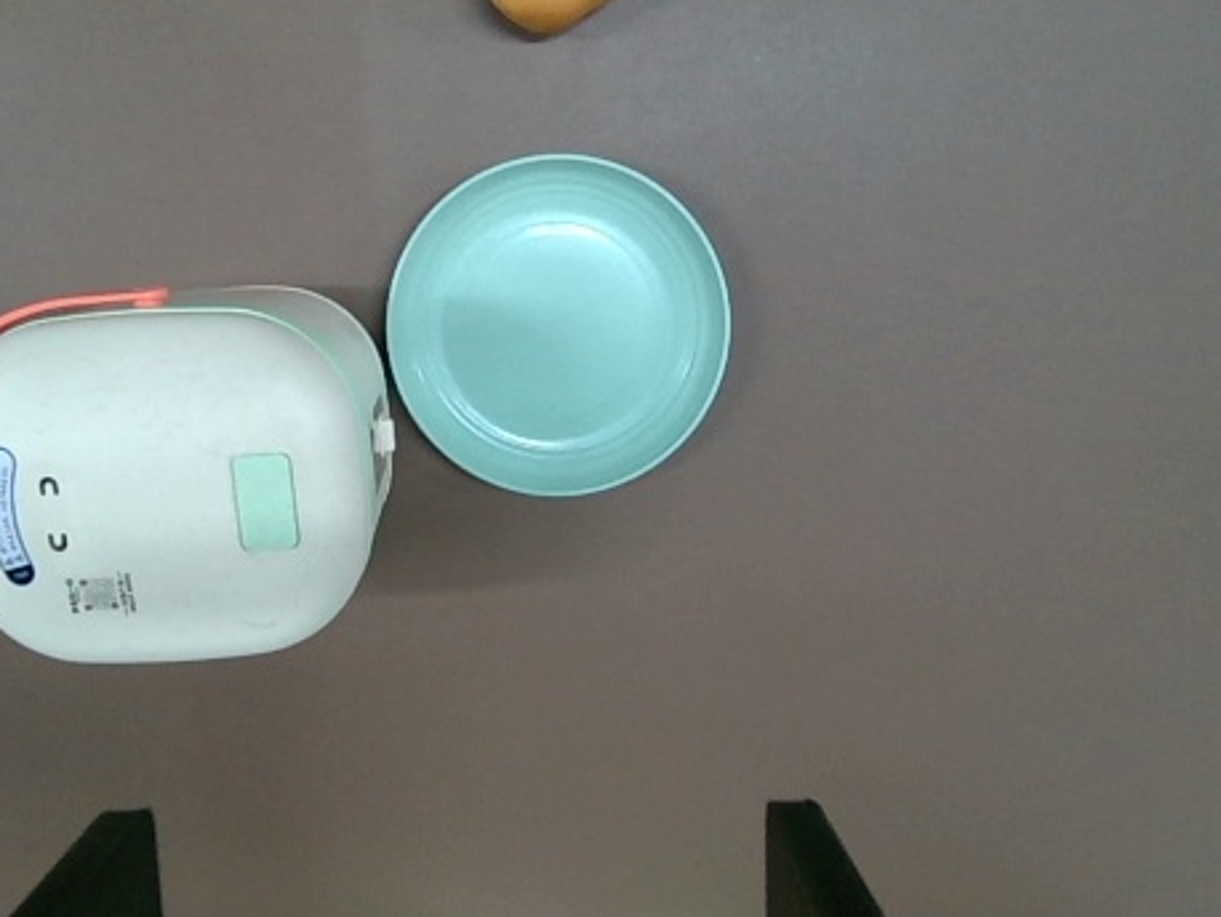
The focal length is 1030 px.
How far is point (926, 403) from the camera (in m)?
0.64
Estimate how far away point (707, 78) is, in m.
0.59
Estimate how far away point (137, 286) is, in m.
0.61
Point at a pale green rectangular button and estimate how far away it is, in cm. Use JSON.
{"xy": [267, 510], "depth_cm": 45.1}
